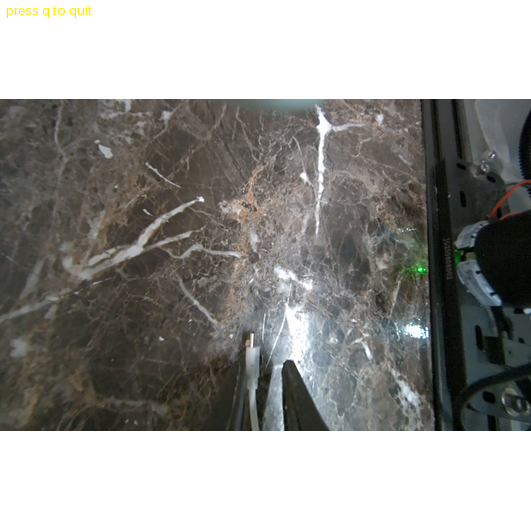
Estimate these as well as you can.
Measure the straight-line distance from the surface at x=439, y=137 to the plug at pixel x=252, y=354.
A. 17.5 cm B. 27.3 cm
B

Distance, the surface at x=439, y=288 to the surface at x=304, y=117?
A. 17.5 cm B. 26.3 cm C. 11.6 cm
A

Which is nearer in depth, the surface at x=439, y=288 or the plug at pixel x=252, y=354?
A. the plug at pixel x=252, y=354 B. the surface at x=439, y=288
A

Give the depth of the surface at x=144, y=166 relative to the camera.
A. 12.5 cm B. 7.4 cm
A

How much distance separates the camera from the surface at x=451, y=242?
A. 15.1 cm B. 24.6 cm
A

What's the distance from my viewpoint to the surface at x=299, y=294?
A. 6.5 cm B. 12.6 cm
B

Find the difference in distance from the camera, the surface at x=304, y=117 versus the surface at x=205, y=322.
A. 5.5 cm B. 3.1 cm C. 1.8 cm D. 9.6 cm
A

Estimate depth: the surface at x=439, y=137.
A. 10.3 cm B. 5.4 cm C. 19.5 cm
C

